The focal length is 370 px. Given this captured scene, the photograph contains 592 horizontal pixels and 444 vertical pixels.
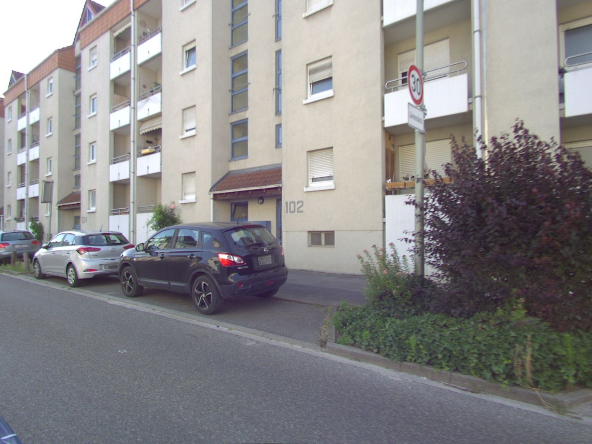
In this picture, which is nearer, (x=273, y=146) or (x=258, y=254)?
(x=258, y=254)

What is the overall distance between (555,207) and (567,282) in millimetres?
931

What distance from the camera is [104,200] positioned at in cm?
1978

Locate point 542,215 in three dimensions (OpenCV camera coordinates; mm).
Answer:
(2557, -69, 4034)

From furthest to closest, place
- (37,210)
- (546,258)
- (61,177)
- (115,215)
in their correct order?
(37,210) > (61,177) > (115,215) > (546,258)

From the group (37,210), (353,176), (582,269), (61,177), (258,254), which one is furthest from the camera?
(37,210)

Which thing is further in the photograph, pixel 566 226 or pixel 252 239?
pixel 252 239

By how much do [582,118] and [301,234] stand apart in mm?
7380

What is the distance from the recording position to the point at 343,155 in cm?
1101

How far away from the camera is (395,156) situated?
37.2ft

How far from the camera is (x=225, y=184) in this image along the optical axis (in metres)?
14.5

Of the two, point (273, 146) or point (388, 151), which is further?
point (273, 146)

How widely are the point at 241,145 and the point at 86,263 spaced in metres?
8.82

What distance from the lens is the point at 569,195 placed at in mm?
4104

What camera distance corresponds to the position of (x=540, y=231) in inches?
166

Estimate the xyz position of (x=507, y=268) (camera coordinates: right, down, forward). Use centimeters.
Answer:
(238, 51, 434)

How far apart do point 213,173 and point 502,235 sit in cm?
1195

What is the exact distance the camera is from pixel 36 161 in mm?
27204

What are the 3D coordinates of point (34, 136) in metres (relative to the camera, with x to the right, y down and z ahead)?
(-20.62, -6.55, 27.72)

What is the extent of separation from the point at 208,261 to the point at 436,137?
7.59 meters

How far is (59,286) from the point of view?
31.5ft

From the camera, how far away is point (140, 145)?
18282 millimetres

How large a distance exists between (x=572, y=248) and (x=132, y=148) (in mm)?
18352
